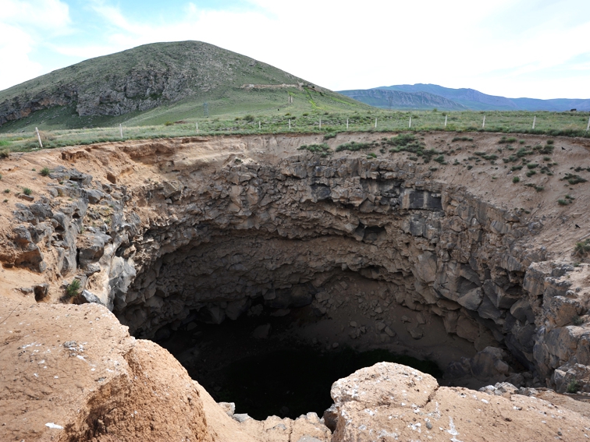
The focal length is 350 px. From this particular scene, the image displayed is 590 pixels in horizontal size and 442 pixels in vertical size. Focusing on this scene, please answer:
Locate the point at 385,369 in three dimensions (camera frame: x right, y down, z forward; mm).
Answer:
(2221, 3659, 8672)

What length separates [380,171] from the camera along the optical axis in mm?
19852

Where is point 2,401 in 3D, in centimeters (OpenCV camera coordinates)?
(-461, 286, 542)

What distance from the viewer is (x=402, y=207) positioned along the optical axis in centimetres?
1963

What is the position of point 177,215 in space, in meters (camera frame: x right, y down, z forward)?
(-6.59, -0.31, 19.46)

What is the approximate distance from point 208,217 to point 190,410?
568 inches

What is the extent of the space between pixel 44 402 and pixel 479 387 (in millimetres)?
17049

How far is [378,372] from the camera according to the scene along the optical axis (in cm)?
855

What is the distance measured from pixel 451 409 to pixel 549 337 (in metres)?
6.43

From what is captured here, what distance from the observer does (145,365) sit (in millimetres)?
6972

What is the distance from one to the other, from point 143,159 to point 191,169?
2.62m

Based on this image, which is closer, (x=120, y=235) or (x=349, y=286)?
(x=120, y=235)

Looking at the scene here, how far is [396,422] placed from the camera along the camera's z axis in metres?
6.84

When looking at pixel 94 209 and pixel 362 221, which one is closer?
pixel 94 209

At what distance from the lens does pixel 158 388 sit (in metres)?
6.83

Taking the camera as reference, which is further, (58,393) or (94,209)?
(94,209)

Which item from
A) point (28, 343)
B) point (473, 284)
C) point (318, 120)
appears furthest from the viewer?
point (318, 120)

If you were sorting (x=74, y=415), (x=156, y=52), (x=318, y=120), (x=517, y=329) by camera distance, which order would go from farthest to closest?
(x=156, y=52), (x=318, y=120), (x=517, y=329), (x=74, y=415)

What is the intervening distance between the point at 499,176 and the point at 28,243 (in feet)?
64.9

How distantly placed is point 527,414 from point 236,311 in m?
19.2

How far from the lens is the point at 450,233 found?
18.0m

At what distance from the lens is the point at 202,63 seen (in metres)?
56.7

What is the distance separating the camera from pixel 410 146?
802 inches
